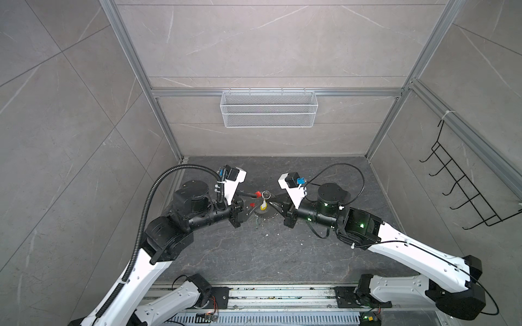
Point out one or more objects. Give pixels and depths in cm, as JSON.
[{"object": "black wire hook rack", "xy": [474, 198], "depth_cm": 63.9}, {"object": "aluminium frame profiles", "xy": [477, 131], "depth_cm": 64.0}, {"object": "white wire mesh basket", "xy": [296, 111], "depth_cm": 90.0}]
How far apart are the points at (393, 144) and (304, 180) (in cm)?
83.6
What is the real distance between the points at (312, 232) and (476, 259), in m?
0.342
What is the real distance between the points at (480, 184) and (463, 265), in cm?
40.3
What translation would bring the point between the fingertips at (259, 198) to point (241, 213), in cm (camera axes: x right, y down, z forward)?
-4.2, 2.9, -7.0
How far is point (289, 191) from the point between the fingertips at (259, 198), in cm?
10.5
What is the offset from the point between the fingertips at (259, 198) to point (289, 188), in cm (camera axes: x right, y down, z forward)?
8.0, -3.5, -6.7
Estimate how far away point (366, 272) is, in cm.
82.1
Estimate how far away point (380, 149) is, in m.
1.193
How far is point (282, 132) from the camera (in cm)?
114.4
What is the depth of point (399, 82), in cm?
92.3
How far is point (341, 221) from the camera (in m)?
0.452
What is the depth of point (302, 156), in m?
1.229
